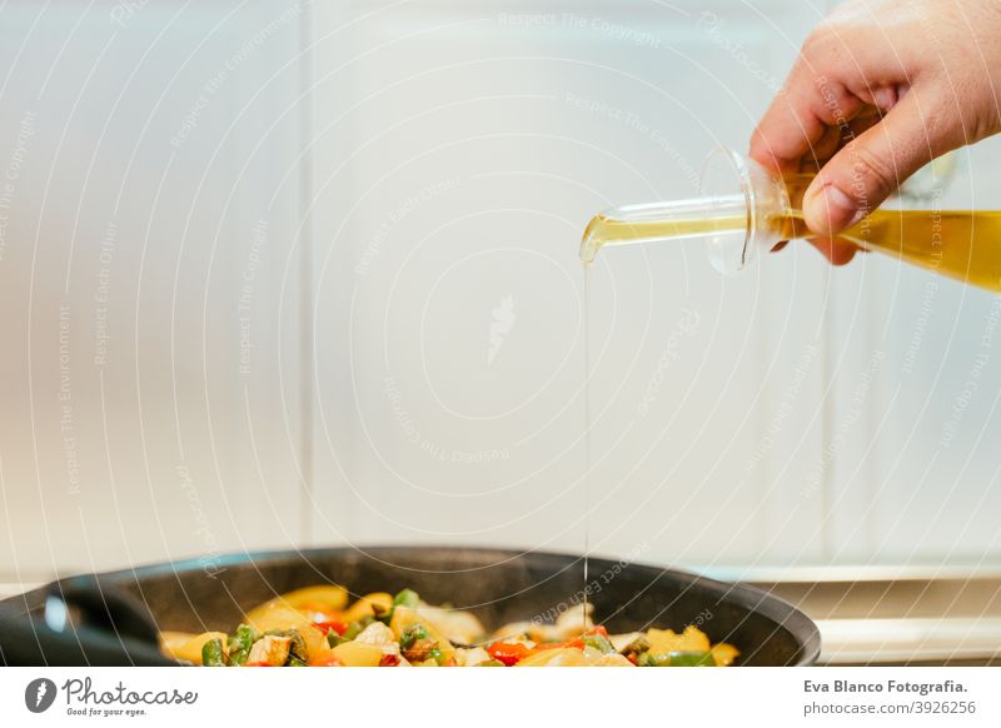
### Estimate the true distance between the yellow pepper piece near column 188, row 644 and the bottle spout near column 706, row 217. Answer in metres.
Around 0.236 m.

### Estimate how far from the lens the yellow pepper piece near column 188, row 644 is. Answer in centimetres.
Around 53.0 cm.

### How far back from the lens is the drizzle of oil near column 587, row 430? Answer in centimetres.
Around 59.2 cm.

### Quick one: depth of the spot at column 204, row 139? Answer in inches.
Around 21.6 in.

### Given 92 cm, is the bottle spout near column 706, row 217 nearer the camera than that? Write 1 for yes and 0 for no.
1

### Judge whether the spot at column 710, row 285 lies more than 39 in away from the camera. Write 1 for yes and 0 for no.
0

